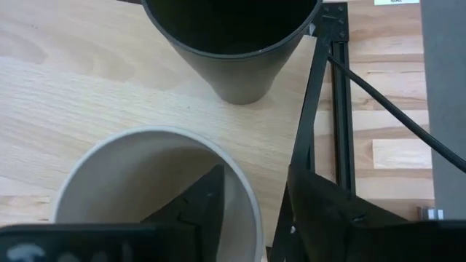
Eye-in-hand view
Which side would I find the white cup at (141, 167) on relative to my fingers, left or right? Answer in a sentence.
Relative to the end effector, the white cup at (141, 167) falls on the left.

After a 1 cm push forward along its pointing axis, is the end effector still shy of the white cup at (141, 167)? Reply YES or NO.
YES

